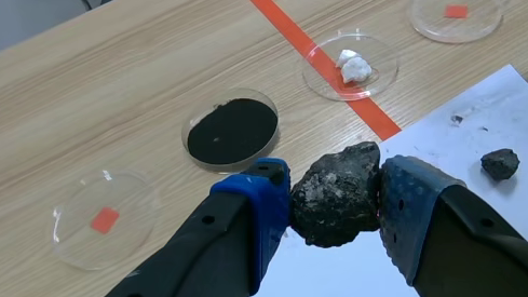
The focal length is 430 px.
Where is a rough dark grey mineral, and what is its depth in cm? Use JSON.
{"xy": [334, 205], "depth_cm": 12.9}
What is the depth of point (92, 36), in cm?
49.9
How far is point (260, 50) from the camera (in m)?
0.444
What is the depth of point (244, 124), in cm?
38.5
